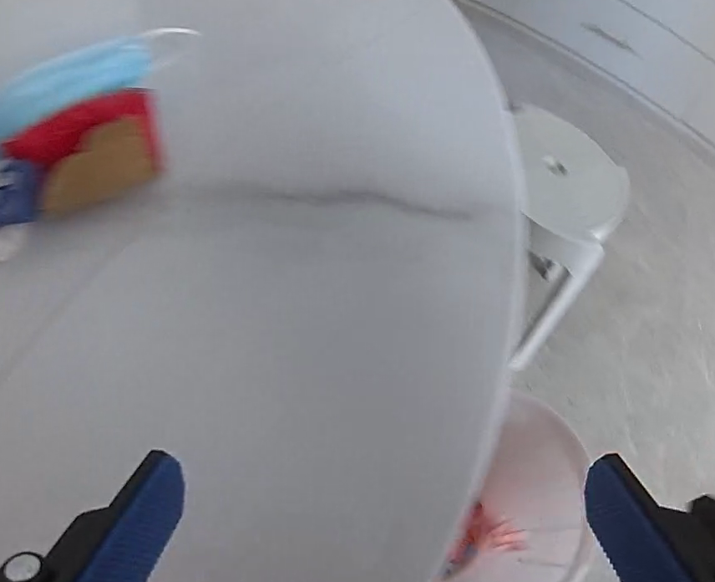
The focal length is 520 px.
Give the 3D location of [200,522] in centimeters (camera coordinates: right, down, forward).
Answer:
(-7.4, 10.6, 21.5)

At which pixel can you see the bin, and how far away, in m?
(547,474), 0.517 m

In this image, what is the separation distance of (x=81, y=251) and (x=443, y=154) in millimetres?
240

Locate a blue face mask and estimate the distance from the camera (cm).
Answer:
[75, 81], 28.5 cm

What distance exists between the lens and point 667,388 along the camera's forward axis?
43.62 inches

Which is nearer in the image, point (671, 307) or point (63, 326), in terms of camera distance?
point (63, 326)

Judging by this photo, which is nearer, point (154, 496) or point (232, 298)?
point (154, 496)

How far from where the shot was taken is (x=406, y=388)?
0.258 metres

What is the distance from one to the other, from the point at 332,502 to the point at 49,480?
145mm

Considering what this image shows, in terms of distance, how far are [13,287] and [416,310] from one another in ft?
0.787

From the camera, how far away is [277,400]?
0.248 meters

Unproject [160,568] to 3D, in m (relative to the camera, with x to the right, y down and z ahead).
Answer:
(-0.093, 0.126, 0.201)

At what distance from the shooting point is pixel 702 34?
4.276 feet

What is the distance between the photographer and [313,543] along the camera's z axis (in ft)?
0.710

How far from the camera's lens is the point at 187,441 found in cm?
23.2

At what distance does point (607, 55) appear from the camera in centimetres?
161.2

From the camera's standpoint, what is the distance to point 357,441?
9.51 inches
